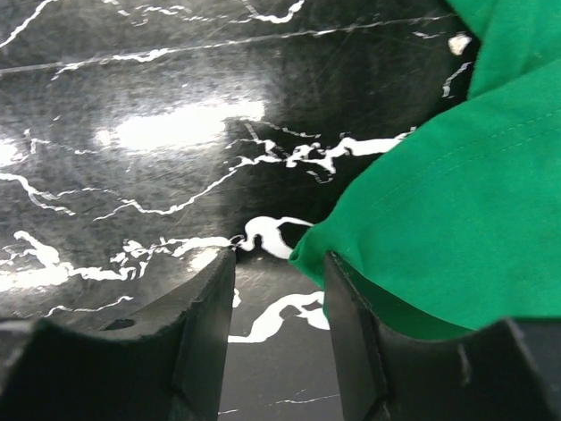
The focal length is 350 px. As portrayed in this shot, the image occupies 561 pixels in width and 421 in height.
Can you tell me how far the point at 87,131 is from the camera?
0.14 meters

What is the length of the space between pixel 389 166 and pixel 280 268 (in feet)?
0.21

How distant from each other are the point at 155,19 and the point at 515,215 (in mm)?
156

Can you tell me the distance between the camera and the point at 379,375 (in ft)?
0.21

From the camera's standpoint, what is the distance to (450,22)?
0.12m

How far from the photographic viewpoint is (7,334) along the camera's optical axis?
0.03m

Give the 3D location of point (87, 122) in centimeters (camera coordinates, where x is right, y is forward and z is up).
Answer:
(-7.6, 13.6, 3.4)

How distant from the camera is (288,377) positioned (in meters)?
0.18

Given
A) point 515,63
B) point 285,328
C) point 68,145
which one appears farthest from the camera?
point 285,328

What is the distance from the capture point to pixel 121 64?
0.13 metres

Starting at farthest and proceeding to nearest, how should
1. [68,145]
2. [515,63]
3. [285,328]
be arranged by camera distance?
[285,328]
[68,145]
[515,63]

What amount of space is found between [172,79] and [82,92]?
35mm

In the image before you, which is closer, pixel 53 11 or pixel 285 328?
pixel 53 11

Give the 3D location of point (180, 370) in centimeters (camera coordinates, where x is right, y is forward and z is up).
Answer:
(-2.0, 7.0, -3.2)

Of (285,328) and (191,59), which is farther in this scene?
(285,328)

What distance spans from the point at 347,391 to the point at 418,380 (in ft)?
0.17

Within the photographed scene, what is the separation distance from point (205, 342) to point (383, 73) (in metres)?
0.11

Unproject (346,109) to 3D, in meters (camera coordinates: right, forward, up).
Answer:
(0.025, 0.132, 0.038)

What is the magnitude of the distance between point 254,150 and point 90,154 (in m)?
0.07

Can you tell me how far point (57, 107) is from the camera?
0.13 m

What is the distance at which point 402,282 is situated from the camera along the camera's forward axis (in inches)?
5.95

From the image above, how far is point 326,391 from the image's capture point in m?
0.18
